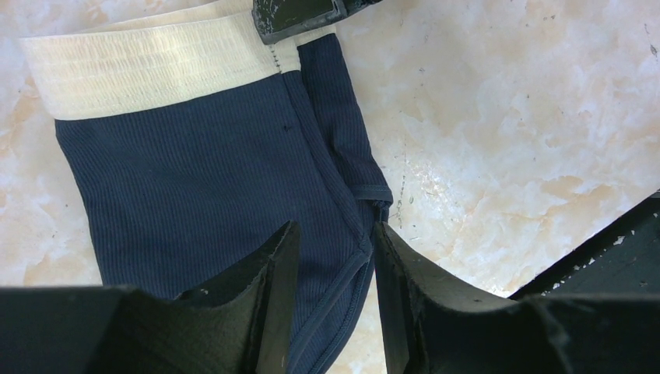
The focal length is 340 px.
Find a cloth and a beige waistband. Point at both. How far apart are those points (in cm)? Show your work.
Cloth: at (212, 132), depth: about 17.3 cm
Beige waistband: at (147, 62), depth: about 16.1 cm
Offset across the image: about 4.2 cm
Depth offset = 17.3 - 16.1 = 1.2 cm
Straight-line distance = sqrt(offset across the image^2 + depth offset^2) = sqrt(4.2^2 + 1.2^2) = 4.4 cm
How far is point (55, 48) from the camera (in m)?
0.151
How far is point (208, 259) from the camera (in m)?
0.186
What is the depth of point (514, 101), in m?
0.209
